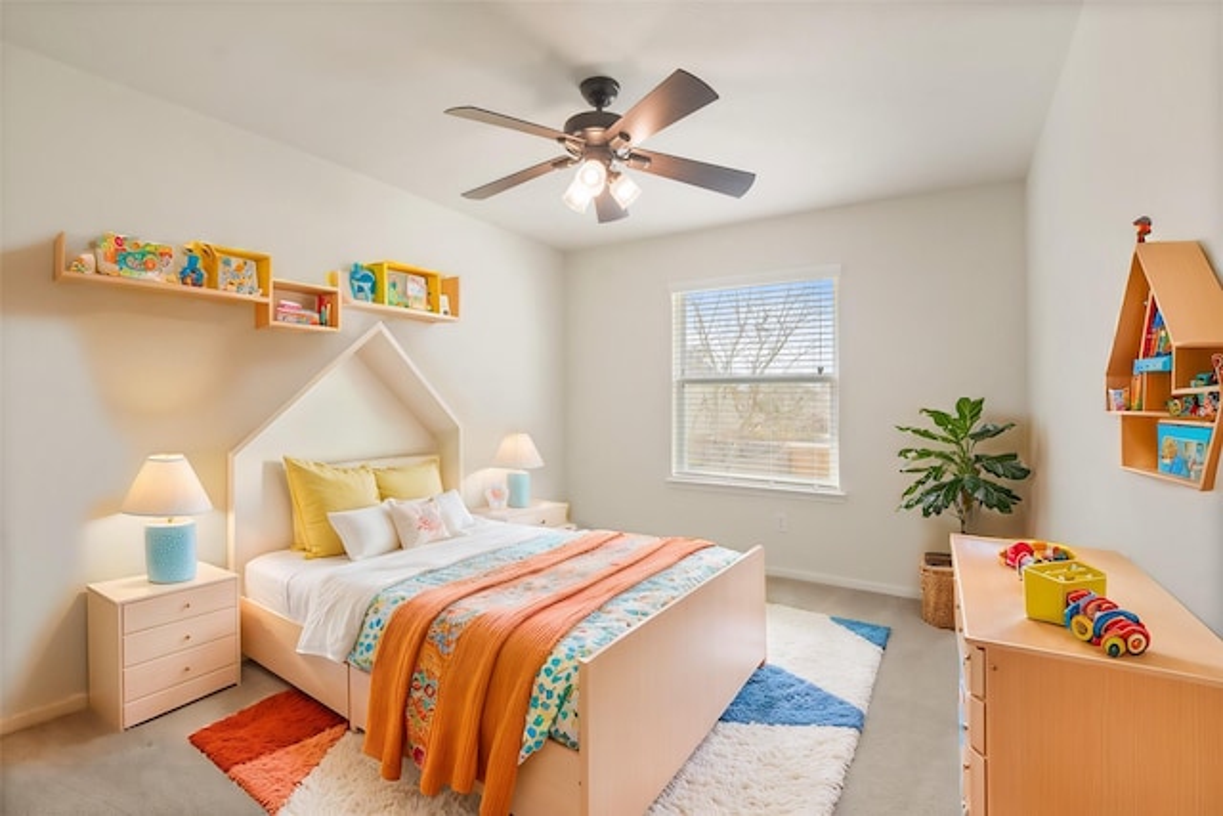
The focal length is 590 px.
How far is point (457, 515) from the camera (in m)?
3.37
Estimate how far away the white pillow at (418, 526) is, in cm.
308.2
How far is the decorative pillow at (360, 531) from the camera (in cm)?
291.0
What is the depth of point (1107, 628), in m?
1.12
